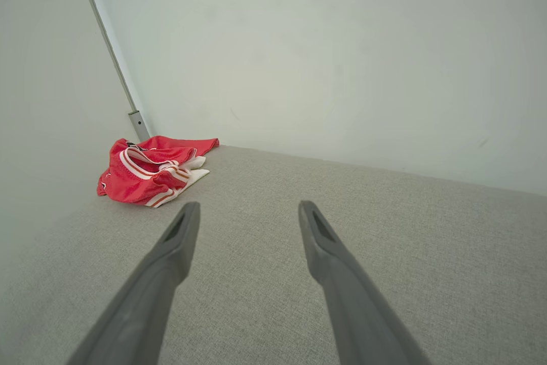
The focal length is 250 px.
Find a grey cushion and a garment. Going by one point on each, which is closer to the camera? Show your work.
Grey cushion: pixel (466, 249), depth ≈ 22.6 cm
Garment: pixel (144, 188), depth ≈ 35.6 cm
Depths: 22.6 < 35.6
Closer: grey cushion
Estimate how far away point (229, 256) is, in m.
0.266
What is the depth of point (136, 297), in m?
0.064
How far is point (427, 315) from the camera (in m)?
0.183
